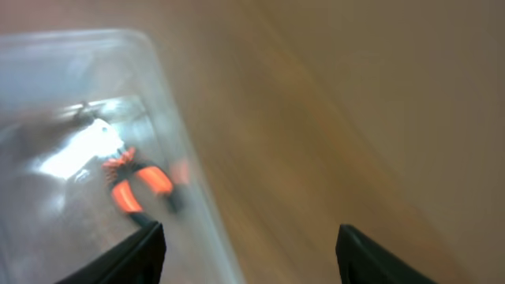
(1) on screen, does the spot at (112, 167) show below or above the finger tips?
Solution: Above
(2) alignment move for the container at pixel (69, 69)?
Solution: Left 24.0 cm, up 1.8 cm
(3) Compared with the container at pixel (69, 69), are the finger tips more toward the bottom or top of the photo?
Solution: Bottom
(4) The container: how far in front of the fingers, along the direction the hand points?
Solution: 26.8 cm
